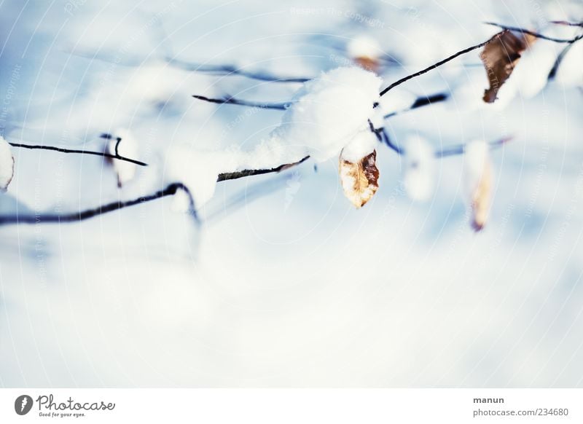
### Find the distance between the spot at pixel (114, 295) and the camera. Use cm.
64.0

### Give the depth of the bare twig near (233, 71) relative to the camera. Use cm.
63.7

### What depth does the camera see the small brown leaf near (502, 59) at? Use cm.
65.1

### how far away is the withered leaf hanging near (478, 181) from the spot at pixel (570, 291)
Use cm.
12.5

### If you stretched a string from the small brown leaf near (502, 59) straight to the clump of snow near (296, 134), how long would it be? Use cm.
18.7

### Find the depth of the clump of snow near (296, 134). Use cm.
64.1

### How far away does the spot at pixel (570, 291) sit from the point where this was shot? Use cm.
66.0

